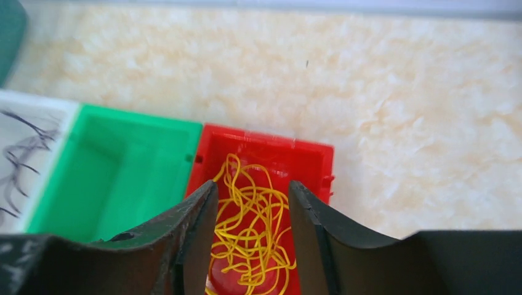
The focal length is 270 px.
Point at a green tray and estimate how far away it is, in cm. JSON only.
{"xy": [118, 180], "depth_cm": 30.5}
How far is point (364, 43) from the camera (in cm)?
36.7
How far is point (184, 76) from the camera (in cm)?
35.2
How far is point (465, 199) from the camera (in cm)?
29.5
